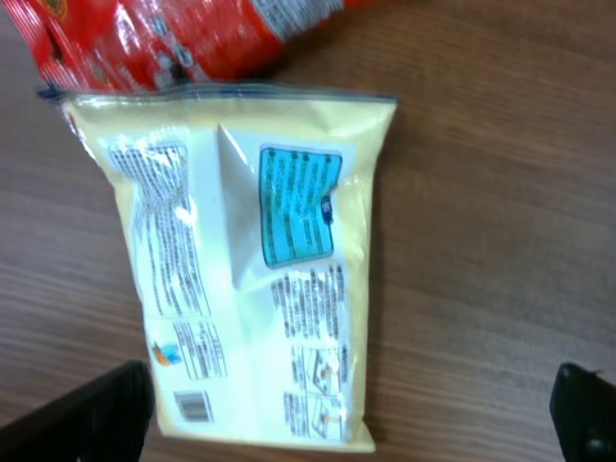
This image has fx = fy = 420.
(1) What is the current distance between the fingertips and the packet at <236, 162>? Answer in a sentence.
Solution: Measured from the fingertips, the packet at <236, 162> is 10.6cm away.
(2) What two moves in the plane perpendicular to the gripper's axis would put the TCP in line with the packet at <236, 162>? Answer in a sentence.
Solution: The sideways and vertical offset from the gripper's axis to the packet at <236, 162> is 4.7cm left and 2.6cm up.
